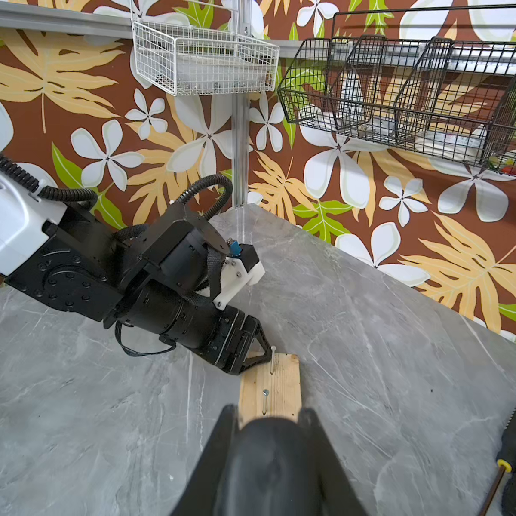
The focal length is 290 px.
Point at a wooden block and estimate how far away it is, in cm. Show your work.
Location: (281, 382)
Edges: (240, 391), (300, 388)
Size in the image = sqrt((300 - 240)**2 + (391 - 388)**2) = 60 px
Physical size ~ 7.7 cm
Depth = focal length * physical size / size in the image = 290 * 7.7 / 60 = 37.2 cm
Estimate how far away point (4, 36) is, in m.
0.46
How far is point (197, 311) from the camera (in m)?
0.33
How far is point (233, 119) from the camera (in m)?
0.82
